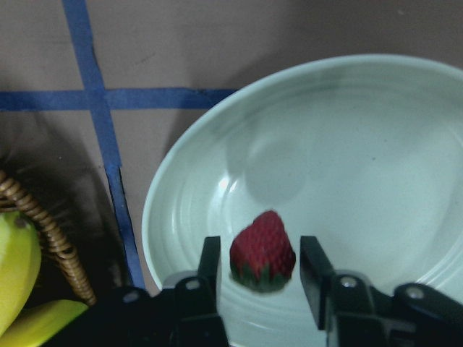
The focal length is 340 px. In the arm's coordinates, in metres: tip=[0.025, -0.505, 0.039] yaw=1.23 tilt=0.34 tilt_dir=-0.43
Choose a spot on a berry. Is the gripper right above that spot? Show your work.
Berry: pixel (263, 251)
Going straight down, the gripper lands at: (261, 254)
Offset right in the image ≈ 0.000 m
Offset up in the image ≈ 0.014 m
Image right, in the arm's axes = (cos(yaw), sin(yaw)) = (cos(1.23), sin(1.23)) = (0.334, 0.942)
Image up, in the arm's axes = (-sin(yaw), cos(yaw)) = (-0.942, 0.334)
Move = offset right × image right + offset up × image up = 0.000 × (0.334, 0.942) + 0.014 × (-0.942, 0.334) = (-0.013, 0.005) m
Goal = tip + move = (0.025, -0.505) + (-0.013, 0.005) = (0.012, -0.500) m
Length of the move = √((-0.013)² + 0.005²) = 0.014 m
Lined up (within 0.02 m)? 0.014 < 0.02, so yes
